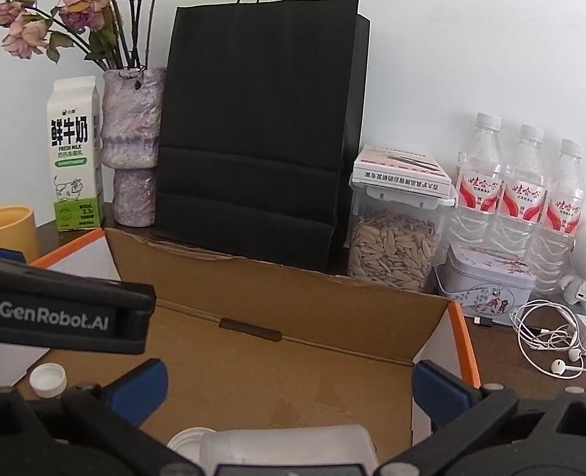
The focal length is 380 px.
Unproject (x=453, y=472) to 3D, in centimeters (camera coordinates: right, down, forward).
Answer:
(2.7, 3.8, 4.9)

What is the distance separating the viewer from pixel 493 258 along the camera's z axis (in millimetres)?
395

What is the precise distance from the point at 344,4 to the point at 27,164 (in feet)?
2.65

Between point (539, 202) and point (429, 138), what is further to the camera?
point (429, 138)

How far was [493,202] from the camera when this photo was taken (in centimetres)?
42.2

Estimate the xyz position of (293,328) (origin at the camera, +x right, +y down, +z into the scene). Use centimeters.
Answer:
(0.0, 7.6, 31.3)

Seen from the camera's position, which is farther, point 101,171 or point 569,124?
point 101,171

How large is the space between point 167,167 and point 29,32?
0.988 feet

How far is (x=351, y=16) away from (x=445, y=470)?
1.325 feet

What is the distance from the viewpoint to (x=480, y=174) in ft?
1.37

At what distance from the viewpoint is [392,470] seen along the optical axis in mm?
52

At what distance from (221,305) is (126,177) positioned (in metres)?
0.30

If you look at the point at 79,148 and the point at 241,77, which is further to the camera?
the point at 79,148

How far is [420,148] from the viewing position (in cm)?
47.6

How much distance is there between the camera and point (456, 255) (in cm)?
39.2

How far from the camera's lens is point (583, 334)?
0.33m

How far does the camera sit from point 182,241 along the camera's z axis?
50.8 cm

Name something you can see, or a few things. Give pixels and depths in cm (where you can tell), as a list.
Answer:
- white bottle cap [48,379]: 21.9 cm
- translucent plastic container [285,447]
